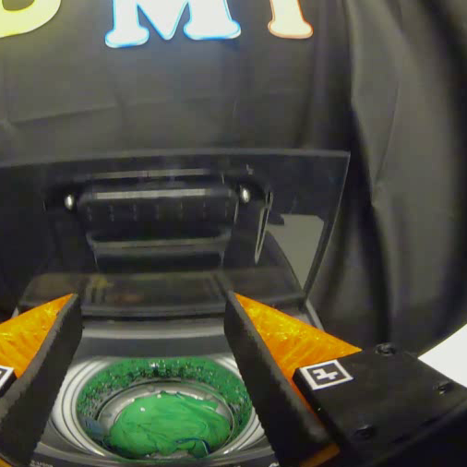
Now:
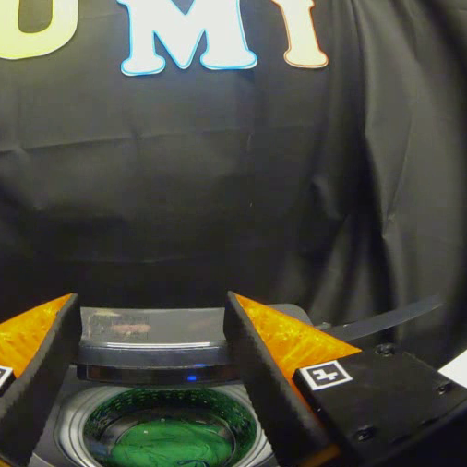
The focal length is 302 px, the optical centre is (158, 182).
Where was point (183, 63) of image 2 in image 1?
[167, 33]
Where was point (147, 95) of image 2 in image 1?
[132, 66]
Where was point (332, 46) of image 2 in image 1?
[317, 18]
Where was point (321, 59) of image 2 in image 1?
[306, 30]
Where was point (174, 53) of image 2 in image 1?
[158, 24]
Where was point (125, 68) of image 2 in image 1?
[110, 40]
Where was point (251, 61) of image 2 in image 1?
[235, 31]
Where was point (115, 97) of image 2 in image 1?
[100, 68]
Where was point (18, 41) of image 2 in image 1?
[3, 19]
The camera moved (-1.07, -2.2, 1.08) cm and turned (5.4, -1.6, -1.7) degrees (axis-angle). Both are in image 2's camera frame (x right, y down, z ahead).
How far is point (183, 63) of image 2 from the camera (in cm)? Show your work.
In image 1: (167, 33)
Lens distortion: too large to triangulate
Estimated depth ≈ 75.0 cm
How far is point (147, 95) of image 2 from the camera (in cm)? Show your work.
In image 1: (132, 66)
Lens distortion: too large to triangulate
Estimated depth ≈ 76.8 cm
